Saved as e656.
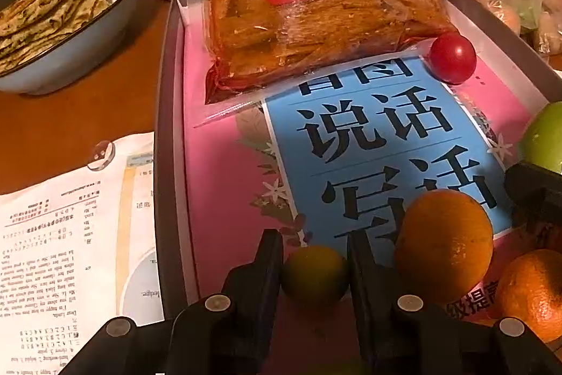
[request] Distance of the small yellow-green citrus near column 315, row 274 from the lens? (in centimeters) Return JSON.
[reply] {"value_cm": 10.6}
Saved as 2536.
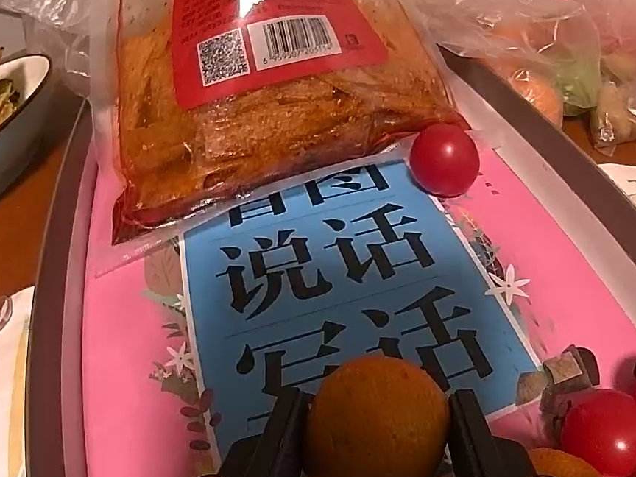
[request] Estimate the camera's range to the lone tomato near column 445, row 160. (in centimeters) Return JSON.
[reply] {"value_cm": 18.9}
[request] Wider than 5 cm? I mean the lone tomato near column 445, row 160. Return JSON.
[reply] {"value": false}
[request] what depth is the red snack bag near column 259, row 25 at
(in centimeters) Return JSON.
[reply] {"value_cm": 16.1}
